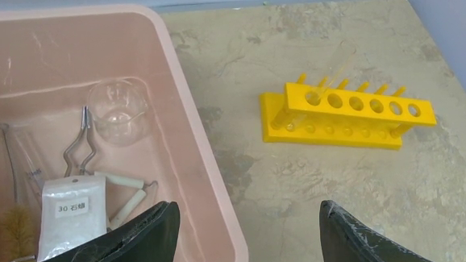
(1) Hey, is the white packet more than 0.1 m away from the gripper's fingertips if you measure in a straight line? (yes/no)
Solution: yes
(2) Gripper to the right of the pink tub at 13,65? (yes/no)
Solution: yes
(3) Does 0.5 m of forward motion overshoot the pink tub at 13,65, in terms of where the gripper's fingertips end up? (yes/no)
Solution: yes
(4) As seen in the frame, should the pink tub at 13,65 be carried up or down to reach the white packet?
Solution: down
